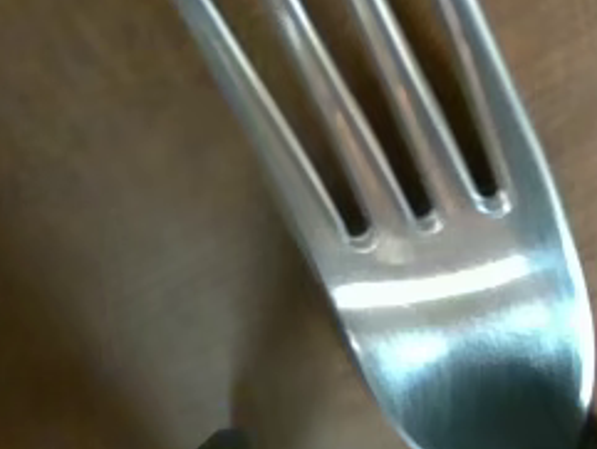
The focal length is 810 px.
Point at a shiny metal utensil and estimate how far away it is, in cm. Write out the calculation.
Location: (457, 288)
Endpoints: (333, 304), (554, 191)
Apparent size = √((554 - 333)² + (304 - 191)²) = 248 px
Actual size ≈ 2.6 cm
Depth = focal length × actual size / apparent size = 810 × 2.6 / 248 = 8.5 cm
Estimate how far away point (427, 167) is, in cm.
8.1
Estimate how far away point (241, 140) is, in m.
0.082
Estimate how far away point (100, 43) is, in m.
0.080
